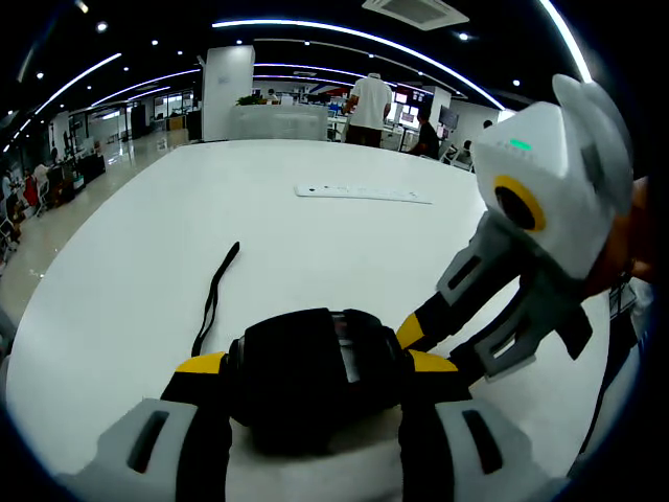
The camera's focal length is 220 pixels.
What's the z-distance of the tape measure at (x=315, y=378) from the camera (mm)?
About 65 mm.
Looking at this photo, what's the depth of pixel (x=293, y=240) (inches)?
Somewhere near 10.3 in.
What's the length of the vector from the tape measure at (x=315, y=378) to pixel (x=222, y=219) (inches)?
Best guess: 10.7 in.
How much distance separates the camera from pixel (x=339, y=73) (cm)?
It's roughly 479.1 cm from the lens.
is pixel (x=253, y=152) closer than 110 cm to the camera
yes
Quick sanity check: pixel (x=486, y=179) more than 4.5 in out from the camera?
no
